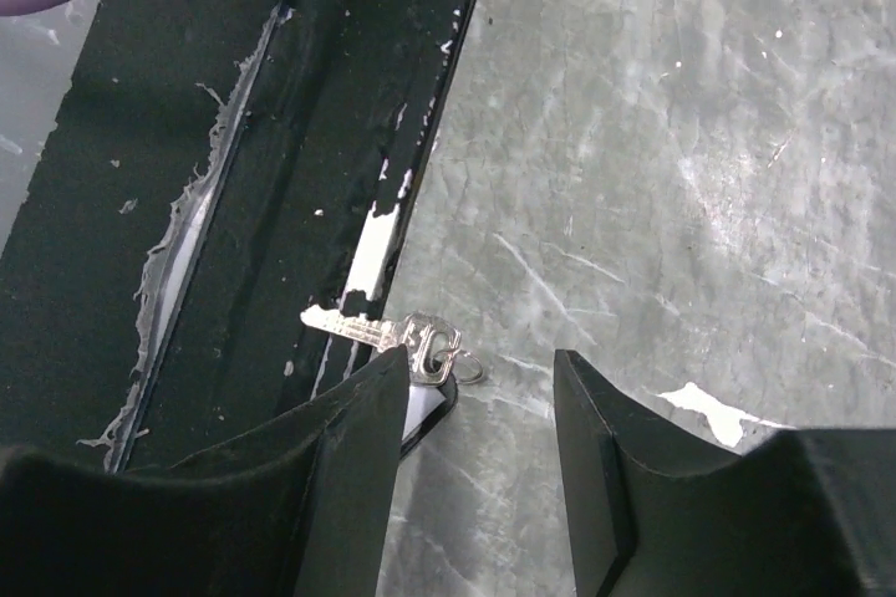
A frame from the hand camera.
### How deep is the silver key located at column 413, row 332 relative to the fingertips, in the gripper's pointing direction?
~29 millimeters.

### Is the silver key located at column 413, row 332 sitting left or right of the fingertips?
Left.

